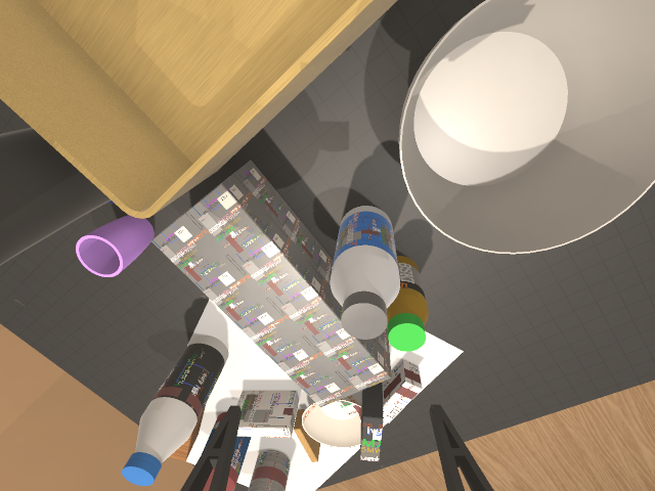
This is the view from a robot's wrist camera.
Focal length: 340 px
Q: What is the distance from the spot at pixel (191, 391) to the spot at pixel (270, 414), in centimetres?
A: 11.6
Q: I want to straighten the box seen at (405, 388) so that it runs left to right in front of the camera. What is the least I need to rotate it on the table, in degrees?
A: 64
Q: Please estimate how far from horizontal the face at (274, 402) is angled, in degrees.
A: 90
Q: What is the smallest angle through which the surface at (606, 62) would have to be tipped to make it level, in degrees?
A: 76
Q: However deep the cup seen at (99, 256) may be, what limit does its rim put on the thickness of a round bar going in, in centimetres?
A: 3.9
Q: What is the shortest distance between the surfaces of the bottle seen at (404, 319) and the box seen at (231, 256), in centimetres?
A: 2.6
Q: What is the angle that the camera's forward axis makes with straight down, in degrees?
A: 28
